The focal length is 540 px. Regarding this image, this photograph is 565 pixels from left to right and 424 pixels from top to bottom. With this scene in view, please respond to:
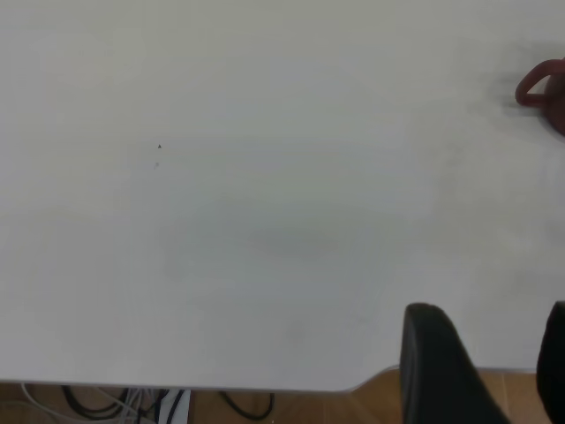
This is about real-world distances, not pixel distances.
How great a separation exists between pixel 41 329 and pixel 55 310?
19 mm

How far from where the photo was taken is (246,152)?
1.751ft

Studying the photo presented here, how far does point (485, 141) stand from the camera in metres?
0.547

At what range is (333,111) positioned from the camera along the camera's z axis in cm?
55.8

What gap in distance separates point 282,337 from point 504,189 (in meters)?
0.257

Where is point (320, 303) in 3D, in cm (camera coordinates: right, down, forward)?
(2.8, 7.4, 46.7)

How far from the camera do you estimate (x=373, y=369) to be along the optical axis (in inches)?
17.47

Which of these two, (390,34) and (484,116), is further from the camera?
(390,34)

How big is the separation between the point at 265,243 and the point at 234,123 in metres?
0.137

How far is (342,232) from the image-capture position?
49.7 cm

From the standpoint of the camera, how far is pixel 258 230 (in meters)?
0.496

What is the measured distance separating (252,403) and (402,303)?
33.44 inches

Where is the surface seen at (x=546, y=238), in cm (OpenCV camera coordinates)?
(23.7, 1.8, 50.2)

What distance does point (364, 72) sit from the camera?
1.909 feet

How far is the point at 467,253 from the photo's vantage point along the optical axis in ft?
1.615

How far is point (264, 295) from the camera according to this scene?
0.469 meters

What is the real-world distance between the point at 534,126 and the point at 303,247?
27.5 cm

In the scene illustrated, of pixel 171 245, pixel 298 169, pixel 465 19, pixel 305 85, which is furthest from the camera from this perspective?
pixel 465 19

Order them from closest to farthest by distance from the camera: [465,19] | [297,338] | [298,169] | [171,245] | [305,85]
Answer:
[297,338], [171,245], [298,169], [305,85], [465,19]

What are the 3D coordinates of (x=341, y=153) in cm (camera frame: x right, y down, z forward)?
(5.2, -6.5, 53.6)

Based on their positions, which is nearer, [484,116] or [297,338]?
[297,338]

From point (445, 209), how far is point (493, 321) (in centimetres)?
11.1

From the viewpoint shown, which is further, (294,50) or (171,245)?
(294,50)
